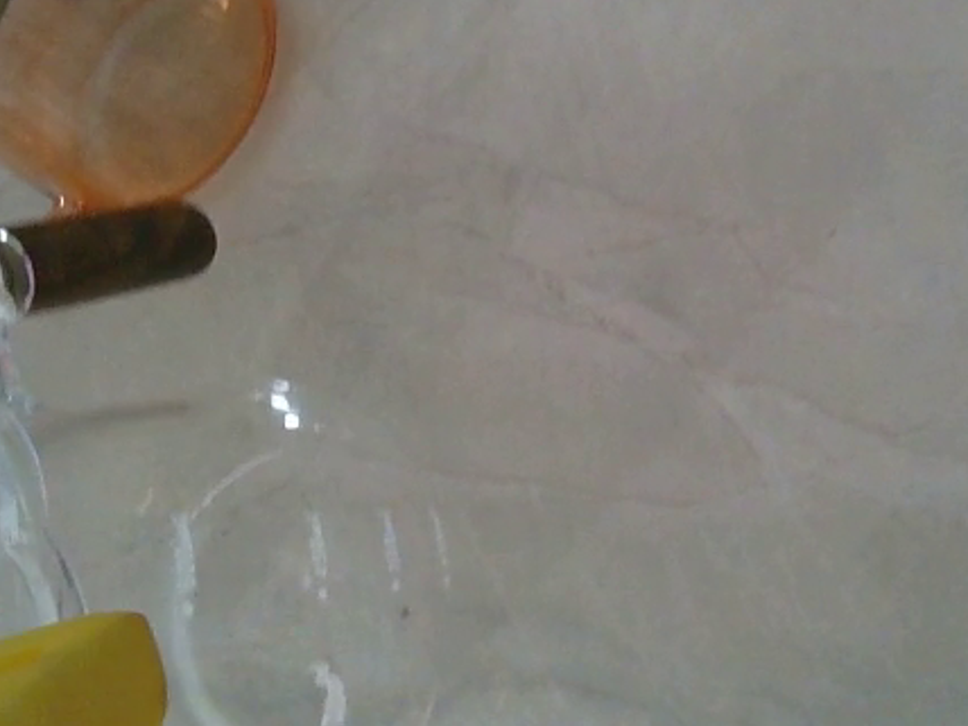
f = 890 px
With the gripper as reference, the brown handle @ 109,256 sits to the left.
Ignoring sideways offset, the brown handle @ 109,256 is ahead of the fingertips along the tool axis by 4.9 inches.
